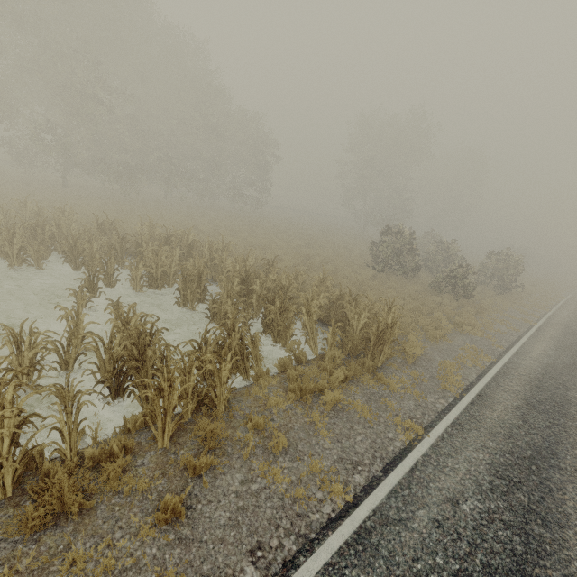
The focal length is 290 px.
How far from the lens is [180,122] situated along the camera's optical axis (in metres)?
28.8

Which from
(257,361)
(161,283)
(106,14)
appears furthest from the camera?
(106,14)

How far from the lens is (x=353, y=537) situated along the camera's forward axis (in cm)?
414

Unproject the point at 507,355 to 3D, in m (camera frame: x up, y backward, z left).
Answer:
(-2.71, -11.64, -8.82)

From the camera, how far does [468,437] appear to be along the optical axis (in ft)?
21.6

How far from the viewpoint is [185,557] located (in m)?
3.67

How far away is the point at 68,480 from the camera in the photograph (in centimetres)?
379

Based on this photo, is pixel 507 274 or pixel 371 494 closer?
pixel 371 494

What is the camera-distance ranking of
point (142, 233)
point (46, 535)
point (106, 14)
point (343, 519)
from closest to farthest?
point (46, 535), point (343, 519), point (142, 233), point (106, 14)

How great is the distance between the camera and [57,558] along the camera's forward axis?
3379 mm

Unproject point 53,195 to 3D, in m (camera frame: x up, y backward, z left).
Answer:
(7.37, -22.80, 18.56)

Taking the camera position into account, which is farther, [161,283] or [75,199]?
[75,199]

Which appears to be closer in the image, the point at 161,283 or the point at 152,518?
the point at 152,518

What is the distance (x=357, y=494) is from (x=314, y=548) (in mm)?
1247

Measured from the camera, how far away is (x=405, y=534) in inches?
170

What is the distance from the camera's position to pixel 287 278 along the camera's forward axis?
11.1 m

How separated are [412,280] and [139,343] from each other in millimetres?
19334

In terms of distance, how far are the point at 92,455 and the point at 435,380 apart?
349 inches

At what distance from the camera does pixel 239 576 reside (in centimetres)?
359
